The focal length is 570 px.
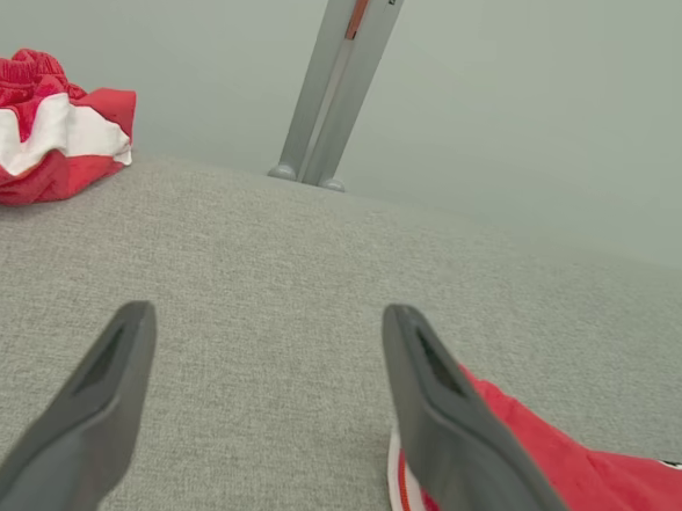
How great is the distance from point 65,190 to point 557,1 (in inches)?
24.77

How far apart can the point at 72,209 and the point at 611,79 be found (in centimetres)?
72.0

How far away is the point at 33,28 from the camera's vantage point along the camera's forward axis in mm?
610

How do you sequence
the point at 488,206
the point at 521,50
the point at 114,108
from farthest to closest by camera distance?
the point at 488,206, the point at 521,50, the point at 114,108

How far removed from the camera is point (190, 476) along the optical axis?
0.202 metres

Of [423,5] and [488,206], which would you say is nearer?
[423,5]

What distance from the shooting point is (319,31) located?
0.687 meters

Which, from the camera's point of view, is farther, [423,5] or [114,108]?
[423,5]

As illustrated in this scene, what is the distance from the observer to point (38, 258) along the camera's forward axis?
265mm

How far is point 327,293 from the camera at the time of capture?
32.4 centimetres

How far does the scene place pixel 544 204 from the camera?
89.0 cm

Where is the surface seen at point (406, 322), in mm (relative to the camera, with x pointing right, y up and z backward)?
(11, -12, -101)

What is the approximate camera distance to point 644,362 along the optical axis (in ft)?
1.263

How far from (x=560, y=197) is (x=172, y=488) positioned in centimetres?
80.6

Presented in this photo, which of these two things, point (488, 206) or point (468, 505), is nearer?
point (468, 505)

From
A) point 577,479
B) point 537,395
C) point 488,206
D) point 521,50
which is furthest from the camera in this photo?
point 488,206

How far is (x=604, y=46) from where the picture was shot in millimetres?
764

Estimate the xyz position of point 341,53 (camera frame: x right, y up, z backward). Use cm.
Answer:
(-0.1, 24.4, -70.9)

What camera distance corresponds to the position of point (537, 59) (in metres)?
0.754

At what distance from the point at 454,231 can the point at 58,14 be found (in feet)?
1.633

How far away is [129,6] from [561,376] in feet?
1.894

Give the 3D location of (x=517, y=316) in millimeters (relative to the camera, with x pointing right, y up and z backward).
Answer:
(110, -39, -377)

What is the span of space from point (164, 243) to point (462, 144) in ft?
1.879
